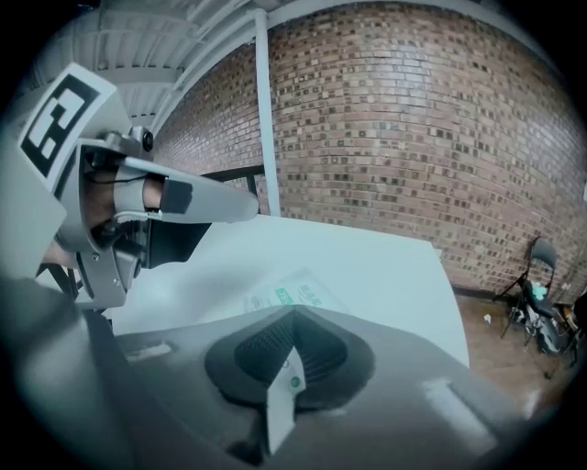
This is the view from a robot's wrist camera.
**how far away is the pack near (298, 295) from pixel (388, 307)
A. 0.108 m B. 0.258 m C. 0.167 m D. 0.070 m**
C. 0.167 m

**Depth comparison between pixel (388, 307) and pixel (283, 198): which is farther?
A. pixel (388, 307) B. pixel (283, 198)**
B. pixel (283, 198)

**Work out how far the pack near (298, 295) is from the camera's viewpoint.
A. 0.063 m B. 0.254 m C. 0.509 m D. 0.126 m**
B. 0.254 m

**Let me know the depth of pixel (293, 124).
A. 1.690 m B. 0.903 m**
B. 0.903 m

